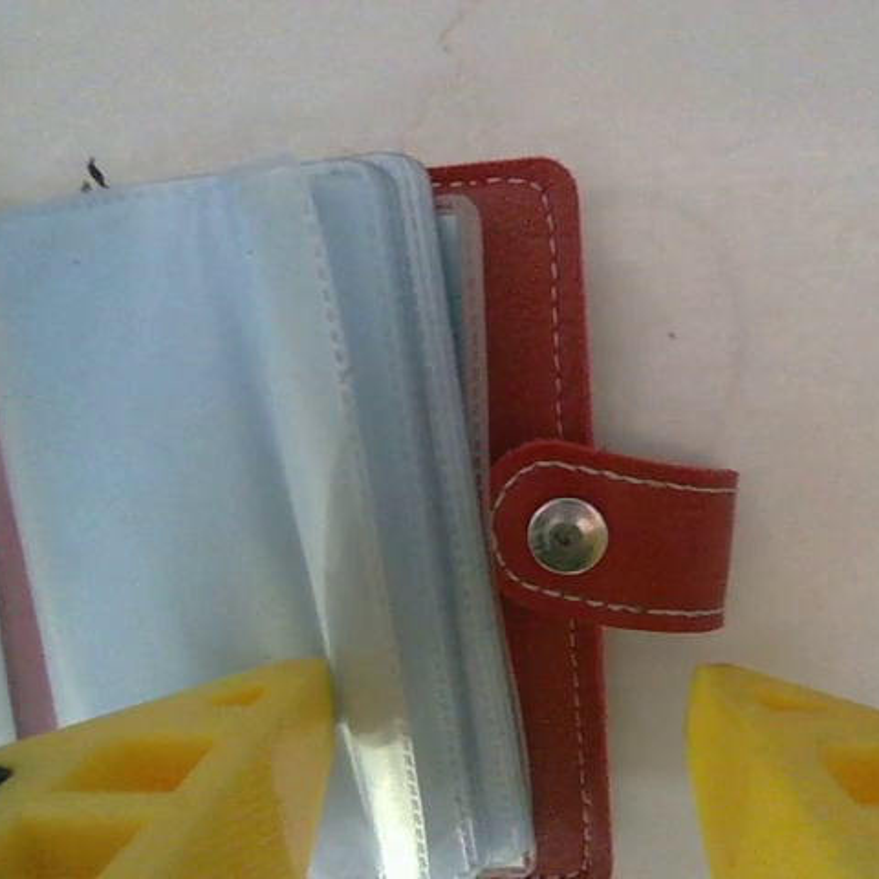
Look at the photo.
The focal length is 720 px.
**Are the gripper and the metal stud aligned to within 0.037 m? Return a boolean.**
True

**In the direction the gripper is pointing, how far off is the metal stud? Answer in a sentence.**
That'd be 0.005 m.

